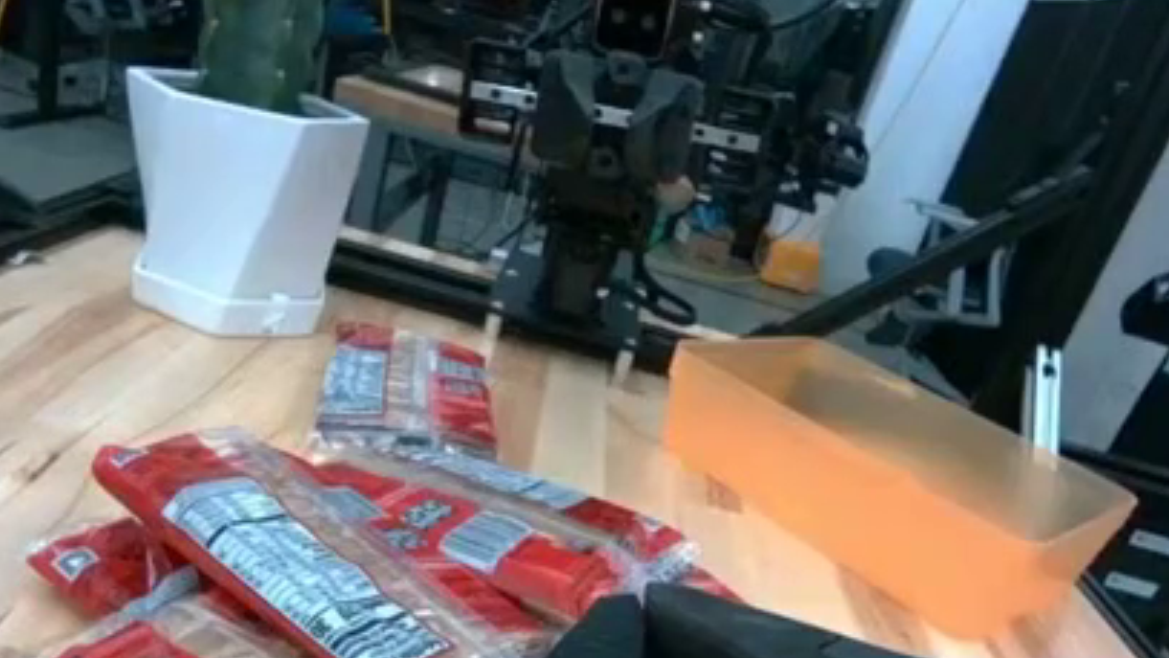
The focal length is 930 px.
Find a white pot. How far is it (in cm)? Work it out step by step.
Position in the image: (245, 168)
Edges: (200, 330), (246, 108)
Apparent size = sqrt((246 - 200)^2 + (330 - 108)^2) = 227 px
Physical size ≈ 14.2 cm
Depth = focal length * physical size / apparent size = 930 * 14.2 / 227 = 58.2 cm
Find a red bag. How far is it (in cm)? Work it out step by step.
Position in the image: (406, 392)
Edges: (322, 382), (485, 392)
Apparent size = sqrt((485 - 322)^2 + (392 - 382)^2) = 163 px
Physical size ≈ 10.2 cm
Depth = focal length * physical size / apparent size = 930 * 10.2 / 163 = 58.2 cm
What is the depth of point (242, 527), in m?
0.324
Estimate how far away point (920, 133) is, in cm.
417.2
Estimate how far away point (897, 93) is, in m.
4.168
